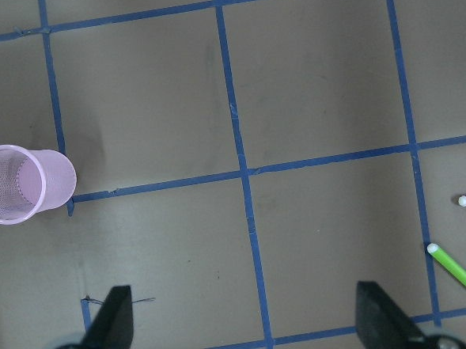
The lateral correction needed for the cup at <19, 184> is to the left.
The gripper's remaining advance to be level with the cup at <19, 184> is 349 mm.
